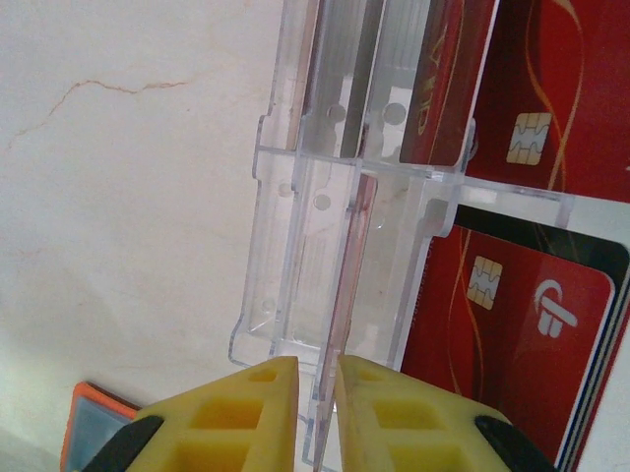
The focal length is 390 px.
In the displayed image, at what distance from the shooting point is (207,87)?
7.71 inches

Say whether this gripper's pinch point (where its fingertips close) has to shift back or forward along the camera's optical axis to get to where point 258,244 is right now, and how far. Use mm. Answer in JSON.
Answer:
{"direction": "forward", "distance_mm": 109}

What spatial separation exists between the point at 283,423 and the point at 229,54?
7.01 inches

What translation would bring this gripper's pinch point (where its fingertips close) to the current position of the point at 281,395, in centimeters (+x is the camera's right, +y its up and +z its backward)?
(-0.7, 0.4, 2.3)

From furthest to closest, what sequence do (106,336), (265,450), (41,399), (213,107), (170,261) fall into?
(41,399) > (106,336) > (170,261) > (213,107) > (265,450)

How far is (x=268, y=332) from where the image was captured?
20.9 cm

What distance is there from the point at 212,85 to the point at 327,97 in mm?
63

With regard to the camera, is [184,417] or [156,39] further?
[156,39]

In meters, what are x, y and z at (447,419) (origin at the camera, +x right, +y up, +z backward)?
(0.022, -0.031, -0.064)

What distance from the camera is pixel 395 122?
163 millimetres

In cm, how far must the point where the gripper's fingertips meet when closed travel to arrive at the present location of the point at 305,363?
11.3

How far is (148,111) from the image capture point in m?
0.21

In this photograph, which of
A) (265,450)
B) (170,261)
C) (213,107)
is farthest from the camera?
(170,261)

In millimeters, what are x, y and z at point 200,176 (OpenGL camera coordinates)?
(-60, 32, -205)

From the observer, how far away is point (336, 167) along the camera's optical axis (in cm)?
18.4

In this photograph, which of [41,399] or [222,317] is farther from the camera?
[41,399]

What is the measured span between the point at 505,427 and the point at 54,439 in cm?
31.0

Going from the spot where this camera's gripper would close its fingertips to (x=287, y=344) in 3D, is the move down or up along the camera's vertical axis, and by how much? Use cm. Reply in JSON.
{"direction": "down", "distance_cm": 2.4}

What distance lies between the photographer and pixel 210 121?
0.651 ft

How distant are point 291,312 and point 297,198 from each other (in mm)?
60

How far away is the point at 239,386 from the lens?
74 millimetres

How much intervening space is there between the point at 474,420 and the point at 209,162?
175 mm

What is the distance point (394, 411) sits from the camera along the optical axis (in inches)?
2.84

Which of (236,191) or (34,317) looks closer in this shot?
(236,191)

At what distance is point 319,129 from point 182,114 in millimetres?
76

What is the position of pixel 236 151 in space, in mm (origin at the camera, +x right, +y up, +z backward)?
(-39, 43, -197)

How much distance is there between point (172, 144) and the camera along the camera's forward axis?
206 millimetres
